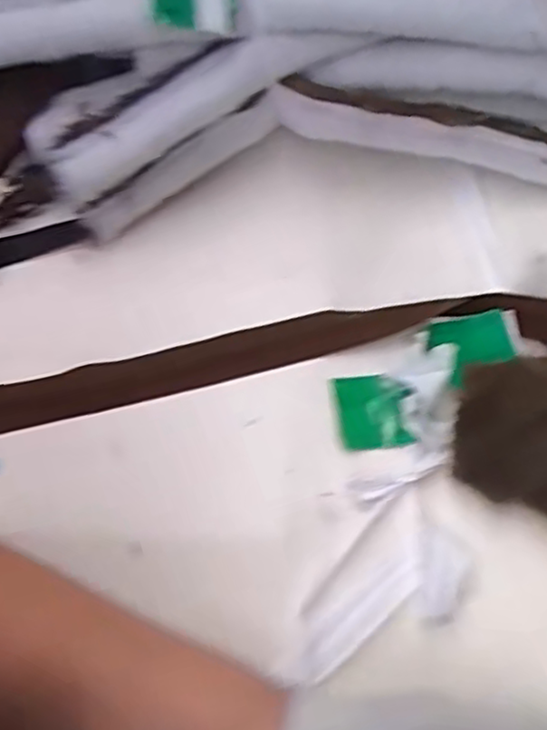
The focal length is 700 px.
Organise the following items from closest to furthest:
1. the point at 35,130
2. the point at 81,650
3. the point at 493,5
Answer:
1. the point at 81,650
2. the point at 493,5
3. the point at 35,130

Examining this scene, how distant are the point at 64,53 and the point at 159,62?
0.176 feet

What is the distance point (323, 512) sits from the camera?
0.410 metres

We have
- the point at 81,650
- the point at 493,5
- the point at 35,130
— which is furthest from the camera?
the point at 35,130

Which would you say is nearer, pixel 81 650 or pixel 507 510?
pixel 81 650

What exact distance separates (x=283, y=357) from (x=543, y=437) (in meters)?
0.156

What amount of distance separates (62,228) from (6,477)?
163mm

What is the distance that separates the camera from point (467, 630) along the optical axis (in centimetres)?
39.4

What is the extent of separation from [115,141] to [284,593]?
28.0cm

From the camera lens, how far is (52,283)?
45.0cm

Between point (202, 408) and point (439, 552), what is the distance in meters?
0.160

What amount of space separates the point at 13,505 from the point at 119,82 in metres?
0.258

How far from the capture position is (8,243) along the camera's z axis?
450 mm

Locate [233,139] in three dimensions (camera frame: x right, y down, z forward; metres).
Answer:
(-0.026, -0.142, 0.443)

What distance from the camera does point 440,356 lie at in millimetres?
408

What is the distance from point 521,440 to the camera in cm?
39.5

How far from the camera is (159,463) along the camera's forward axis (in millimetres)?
411

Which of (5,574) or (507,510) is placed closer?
(5,574)

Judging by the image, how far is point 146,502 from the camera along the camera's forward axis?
0.406 metres

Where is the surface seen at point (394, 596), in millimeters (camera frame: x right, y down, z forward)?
(67, 129, 397)

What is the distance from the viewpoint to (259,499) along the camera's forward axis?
40.9 centimetres

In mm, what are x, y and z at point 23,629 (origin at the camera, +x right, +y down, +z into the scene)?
(-118, 125, 330)
